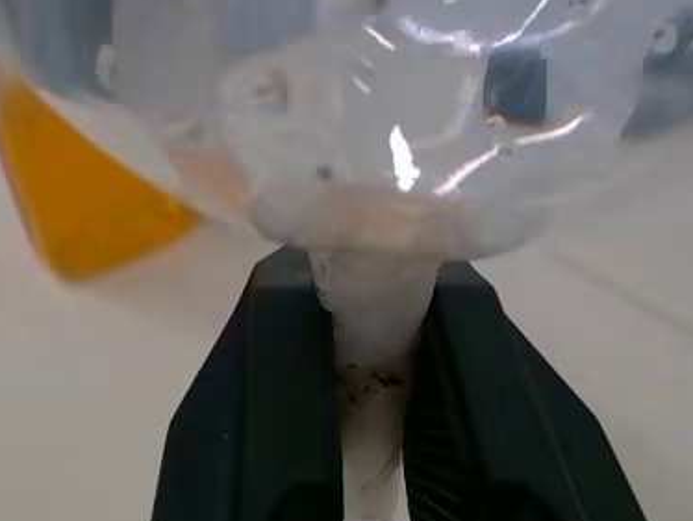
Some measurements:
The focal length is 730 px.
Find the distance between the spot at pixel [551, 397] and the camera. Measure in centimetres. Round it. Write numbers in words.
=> Seven centimetres.
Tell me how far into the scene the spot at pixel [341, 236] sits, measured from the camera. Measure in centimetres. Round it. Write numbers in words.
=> Seven centimetres.
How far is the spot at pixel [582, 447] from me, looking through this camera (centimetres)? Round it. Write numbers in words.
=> Seven centimetres.
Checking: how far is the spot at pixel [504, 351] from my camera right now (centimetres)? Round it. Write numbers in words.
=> Seven centimetres.
